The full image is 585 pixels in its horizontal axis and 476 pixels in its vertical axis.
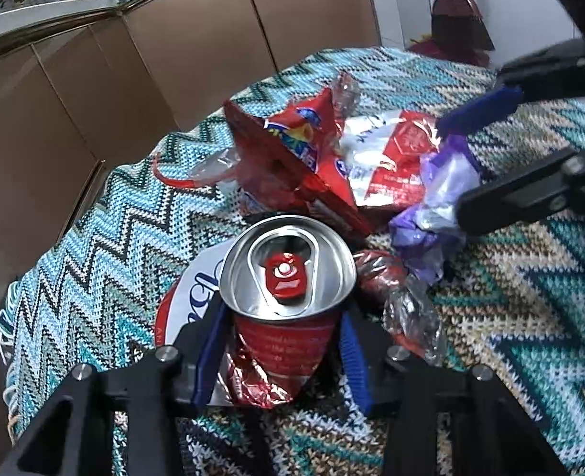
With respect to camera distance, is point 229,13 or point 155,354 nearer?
point 155,354

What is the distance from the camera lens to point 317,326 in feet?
0.33

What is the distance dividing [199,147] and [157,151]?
0.199 feet

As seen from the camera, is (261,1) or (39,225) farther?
(261,1)

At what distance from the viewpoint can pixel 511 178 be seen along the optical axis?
0.260ft

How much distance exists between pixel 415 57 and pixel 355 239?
31.2 cm

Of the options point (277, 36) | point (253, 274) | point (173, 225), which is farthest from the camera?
point (277, 36)

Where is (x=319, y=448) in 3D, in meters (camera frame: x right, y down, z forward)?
(0.012, 0.087, 0.098)

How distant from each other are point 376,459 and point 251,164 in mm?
138

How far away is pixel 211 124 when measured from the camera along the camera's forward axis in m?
0.31

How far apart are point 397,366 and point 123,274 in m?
0.20

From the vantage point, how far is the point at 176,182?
0.23 m

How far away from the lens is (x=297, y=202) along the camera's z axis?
0.13m

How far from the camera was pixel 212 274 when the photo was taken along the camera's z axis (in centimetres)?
14.0

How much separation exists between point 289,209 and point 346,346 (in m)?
0.07

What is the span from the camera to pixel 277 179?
0.13 meters

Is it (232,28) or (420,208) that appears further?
(232,28)

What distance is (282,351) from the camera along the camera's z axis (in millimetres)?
99

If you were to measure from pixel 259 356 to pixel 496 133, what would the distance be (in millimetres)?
237

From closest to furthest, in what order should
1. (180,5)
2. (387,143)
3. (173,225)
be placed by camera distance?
1. (387,143)
2. (173,225)
3. (180,5)

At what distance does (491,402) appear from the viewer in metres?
0.06

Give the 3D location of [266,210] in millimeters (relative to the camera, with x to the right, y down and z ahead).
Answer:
(-12, -13, 143)

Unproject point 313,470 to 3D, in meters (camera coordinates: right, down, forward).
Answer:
(0.009, 0.095, 0.092)
